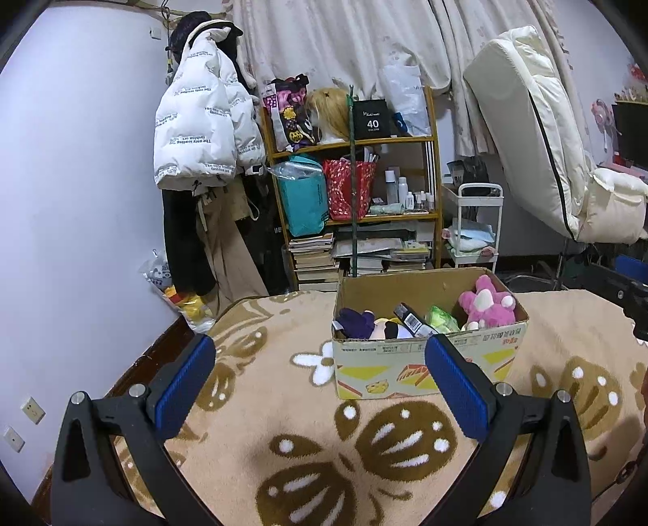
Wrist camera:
Query: Could you estimate how far the spot at pixel column 227, row 299 is from the camera? (Unit: centimetres) Return JSON.
Result: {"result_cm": 112.1}
Query: Of the spot at pixel column 368, row 348 and the spot at pixel column 331, row 315, which is a longer way from the camera? Return JSON.
Result: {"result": "spot at pixel column 331, row 315"}
Query: Find the depth of the spot at pixel column 478, row 213. (Unit: centimetres) Return JSON.
Result: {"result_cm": 100.4}
Query: Can you tell how far the spot at pixel column 126, row 382 is from the camera? (Unit: centimetres) Return JSON.
Result: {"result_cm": 76.8}
Query: Could you estimate how far the spot at pixel column 198, row 285 is from the camera? (Unit: centimetres) Return JSON.
Result: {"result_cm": 98.3}
Query: From this vantage point, how far off is the spot at pixel column 248, row 55? (Unit: centimetres) Return JSON.
Result: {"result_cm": 90.5}
